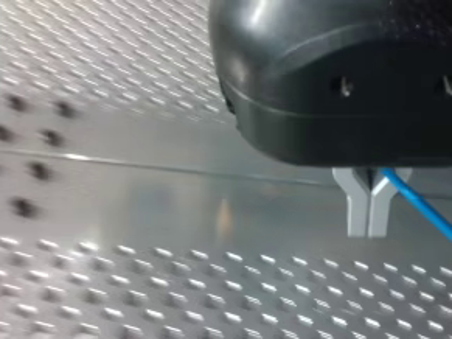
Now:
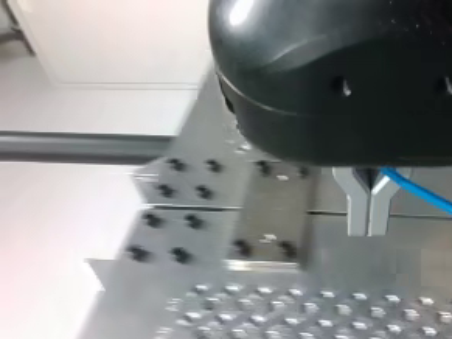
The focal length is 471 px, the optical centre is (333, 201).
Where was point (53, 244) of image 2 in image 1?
out of view
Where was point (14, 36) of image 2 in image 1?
out of view
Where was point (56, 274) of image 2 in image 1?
out of view
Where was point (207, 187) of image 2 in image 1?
out of view
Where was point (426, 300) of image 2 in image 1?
out of view
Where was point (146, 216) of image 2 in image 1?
out of view
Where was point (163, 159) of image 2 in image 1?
out of view
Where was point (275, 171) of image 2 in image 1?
out of view
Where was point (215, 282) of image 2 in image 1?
out of view
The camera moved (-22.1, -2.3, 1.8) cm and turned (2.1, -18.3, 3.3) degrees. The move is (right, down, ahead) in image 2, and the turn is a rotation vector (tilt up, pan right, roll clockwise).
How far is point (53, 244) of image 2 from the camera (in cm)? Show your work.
Match in image 1: out of view, so can't triangulate
Estimated depth ≈ 123.6 cm
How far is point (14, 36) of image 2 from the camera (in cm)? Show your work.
Match in image 1: out of view, so can't triangulate
Estimated depth ≈ 182.4 cm
